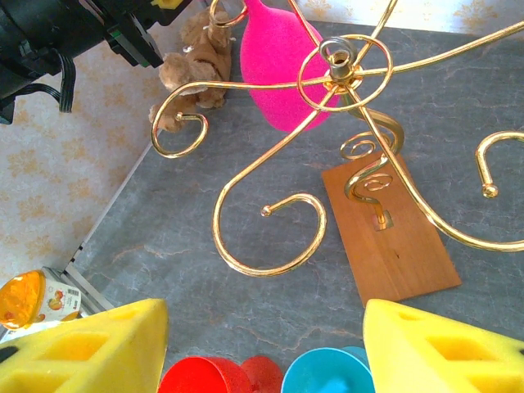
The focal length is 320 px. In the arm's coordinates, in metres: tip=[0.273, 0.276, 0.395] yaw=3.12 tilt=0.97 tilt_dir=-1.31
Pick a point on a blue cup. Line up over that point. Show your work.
Blue cup: pixel (324, 370)
Spot straight below the gripper: (378, 343)
Gap right in the image ~ -0.048 m
Gap up in the image ~ -0.026 m
Image right, in the arm's axes = (cos(yaw), sin(yaw)) = (cos(3.12), sin(3.12)) = (-1.000, 0.022)
Image up, in the arm's axes = (-sin(yaw), cos(yaw)) = (-0.022, -1.000)
Move = gap right * image right + gap up * image up = -0.048 * (-1.000, 0.022) + (-0.026) * (-0.022, -1.000) = (0.049, 0.025) m
Target = tip + move = (0.273, 0.276) + (0.049, 0.025) = (0.322, 0.301) m
Distance to move = sqrt(0.049**2 + 0.025**2) = 0.055 m
Already lined up (within 0.02 m)? 0.055 >= 0.02, so no
